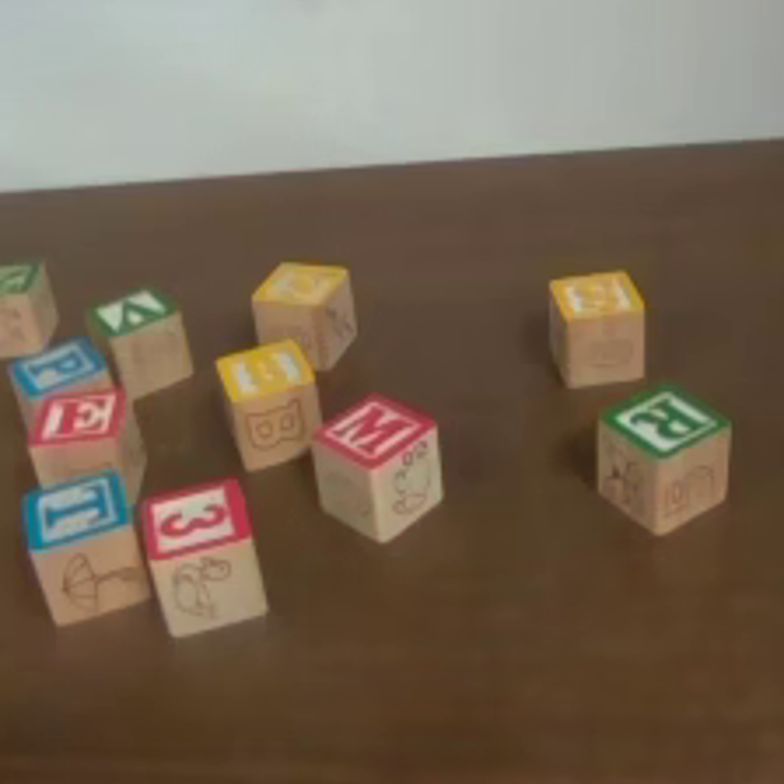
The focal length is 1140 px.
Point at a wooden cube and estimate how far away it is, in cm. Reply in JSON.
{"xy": [666, 435], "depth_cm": 34.7}
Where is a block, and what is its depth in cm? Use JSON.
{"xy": [201, 544], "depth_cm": 32.8}
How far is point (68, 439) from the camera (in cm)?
37.5
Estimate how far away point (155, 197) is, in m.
0.62
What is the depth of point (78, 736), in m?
0.31
